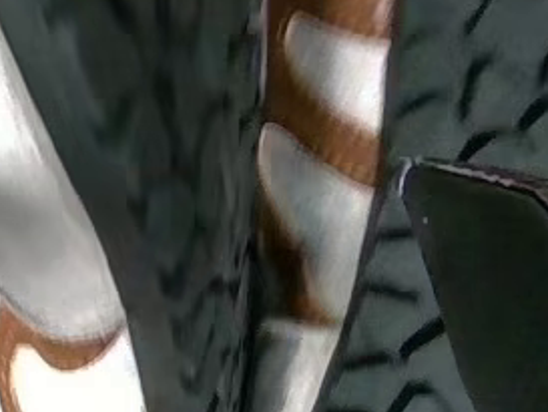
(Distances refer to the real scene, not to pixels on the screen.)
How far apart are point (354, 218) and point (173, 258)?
3.7 centimetres

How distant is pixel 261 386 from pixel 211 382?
17 millimetres

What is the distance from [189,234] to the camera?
9.5 cm

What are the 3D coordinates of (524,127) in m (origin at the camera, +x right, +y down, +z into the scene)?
(0.038, -0.012, 0.132)

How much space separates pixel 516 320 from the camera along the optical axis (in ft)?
0.291

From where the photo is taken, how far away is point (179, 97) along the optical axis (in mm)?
89

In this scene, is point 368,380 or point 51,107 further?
point 368,380

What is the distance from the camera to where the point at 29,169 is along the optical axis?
8.4cm

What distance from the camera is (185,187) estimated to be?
9.2cm

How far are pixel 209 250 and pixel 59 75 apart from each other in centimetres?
3.5

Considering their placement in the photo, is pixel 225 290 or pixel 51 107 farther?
pixel 225 290

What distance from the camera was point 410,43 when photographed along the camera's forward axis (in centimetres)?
12.4

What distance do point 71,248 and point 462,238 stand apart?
45mm

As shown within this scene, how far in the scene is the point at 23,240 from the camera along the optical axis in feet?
0.305

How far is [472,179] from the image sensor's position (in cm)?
9.6

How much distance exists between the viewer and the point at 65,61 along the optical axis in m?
0.072

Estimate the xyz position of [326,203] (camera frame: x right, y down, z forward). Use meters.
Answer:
(0.007, 0.000, 0.118)

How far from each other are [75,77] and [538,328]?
52mm

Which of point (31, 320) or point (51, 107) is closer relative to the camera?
point (51, 107)

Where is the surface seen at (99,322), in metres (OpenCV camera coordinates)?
(-0.022, 0.015, 0.100)

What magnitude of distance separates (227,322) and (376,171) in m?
0.030
